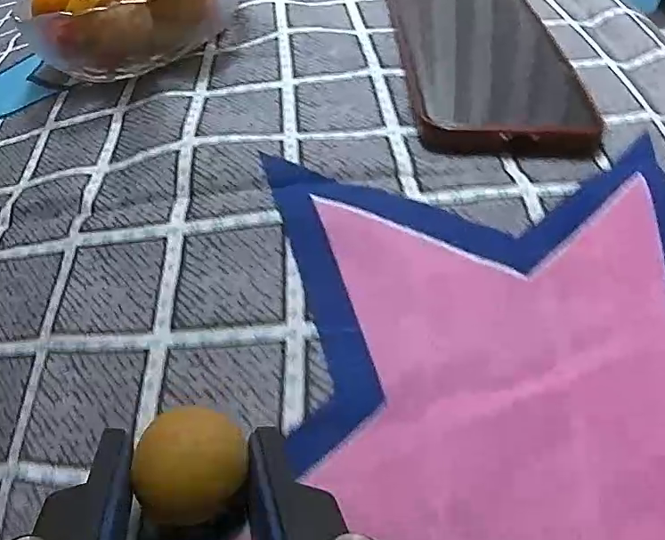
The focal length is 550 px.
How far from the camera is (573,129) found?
7.34 inches

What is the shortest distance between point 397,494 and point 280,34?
8.81 inches

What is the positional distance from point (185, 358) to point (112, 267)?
0.047 m

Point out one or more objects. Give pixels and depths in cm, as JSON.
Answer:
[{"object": "dark phone", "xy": [489, 56], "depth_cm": 22.0}, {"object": "yellow-brown round fruit", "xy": [190, 463], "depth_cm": 10.0}]

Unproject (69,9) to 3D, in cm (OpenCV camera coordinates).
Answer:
(-12.0, -13.2, 22.5)

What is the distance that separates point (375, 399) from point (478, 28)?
188 mm

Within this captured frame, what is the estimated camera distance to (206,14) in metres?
0.237

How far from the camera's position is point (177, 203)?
186 millimetres

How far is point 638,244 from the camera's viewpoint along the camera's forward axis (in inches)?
6.22

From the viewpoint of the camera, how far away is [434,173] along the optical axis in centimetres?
18.5

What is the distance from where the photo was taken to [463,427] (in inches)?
5.07

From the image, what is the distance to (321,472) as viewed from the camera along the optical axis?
0.124 meters

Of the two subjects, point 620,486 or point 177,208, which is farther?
point 177,208

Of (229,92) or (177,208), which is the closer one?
(177,208)

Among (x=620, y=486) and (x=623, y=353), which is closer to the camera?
(x=620, y=486)

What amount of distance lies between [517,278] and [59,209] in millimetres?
165

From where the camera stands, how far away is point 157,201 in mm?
189

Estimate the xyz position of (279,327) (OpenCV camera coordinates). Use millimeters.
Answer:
(-14, 16, 151)
